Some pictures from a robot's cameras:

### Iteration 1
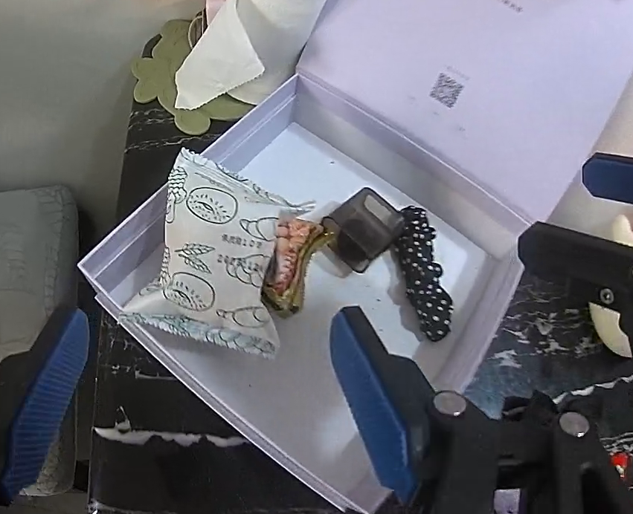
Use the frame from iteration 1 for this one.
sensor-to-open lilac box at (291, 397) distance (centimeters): 33.8

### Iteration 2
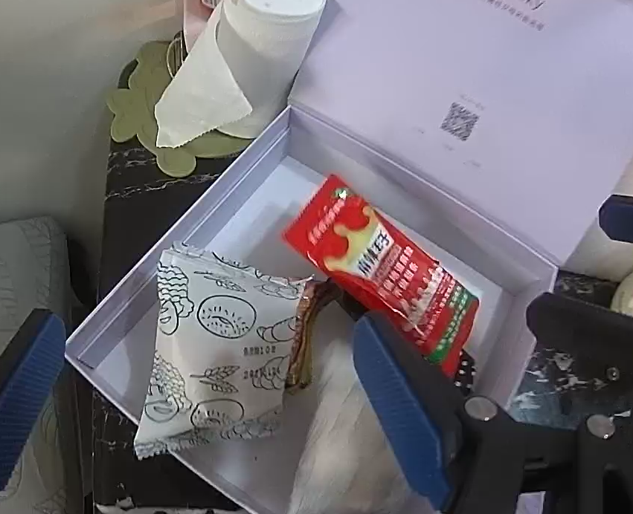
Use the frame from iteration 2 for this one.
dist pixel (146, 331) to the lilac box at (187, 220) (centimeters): 8.9
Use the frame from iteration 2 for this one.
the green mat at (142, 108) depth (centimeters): 41.3
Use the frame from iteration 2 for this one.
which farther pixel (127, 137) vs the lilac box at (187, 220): pixel (127, 137)
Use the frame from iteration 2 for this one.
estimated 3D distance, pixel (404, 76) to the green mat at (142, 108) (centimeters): 26.6
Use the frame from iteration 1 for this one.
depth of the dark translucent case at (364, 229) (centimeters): 36.8
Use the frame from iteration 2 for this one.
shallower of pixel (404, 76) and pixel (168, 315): pixel (168, 315)
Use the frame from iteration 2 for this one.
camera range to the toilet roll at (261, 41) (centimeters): 27.7
